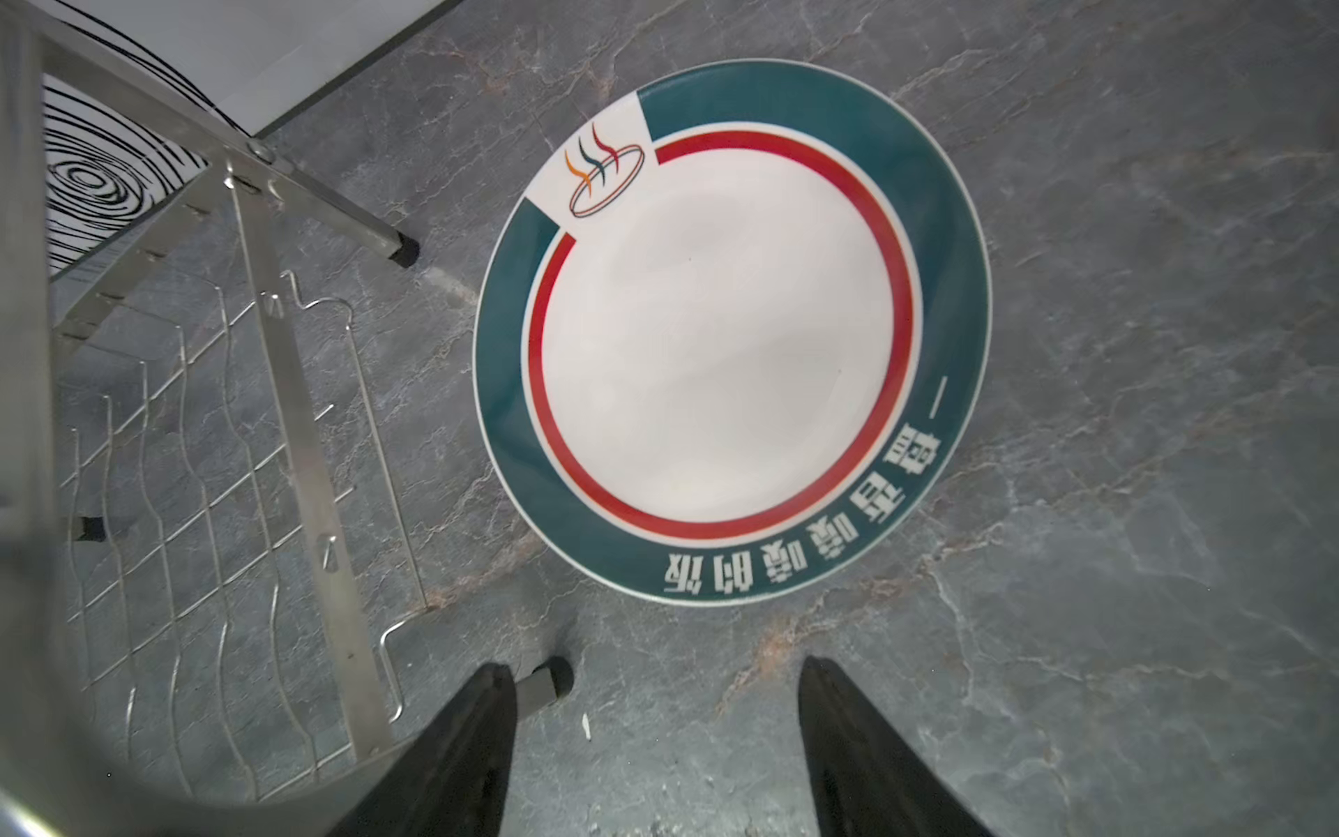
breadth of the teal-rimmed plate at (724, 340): 19.8 centimeters
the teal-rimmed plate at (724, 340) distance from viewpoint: 19.0 centimeters
